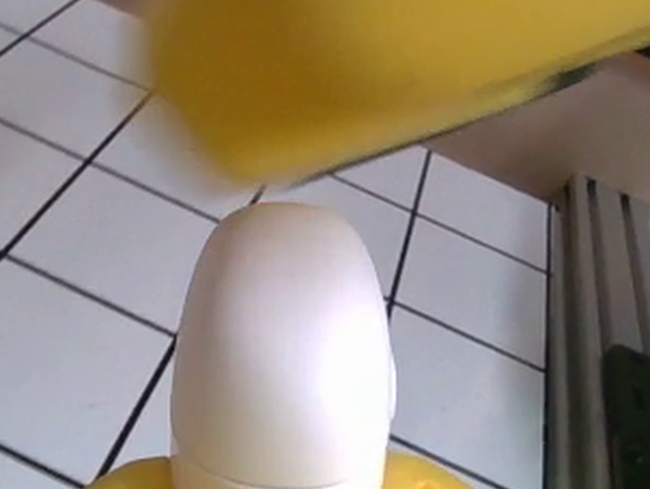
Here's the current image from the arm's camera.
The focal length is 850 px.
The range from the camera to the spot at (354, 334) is 7.7cm.
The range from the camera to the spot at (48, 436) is 35.9cm.
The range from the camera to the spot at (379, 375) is 7.8cm.
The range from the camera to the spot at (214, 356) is 7.5cm.
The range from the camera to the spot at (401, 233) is 56.8cm.
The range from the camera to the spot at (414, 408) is 45.4cm.
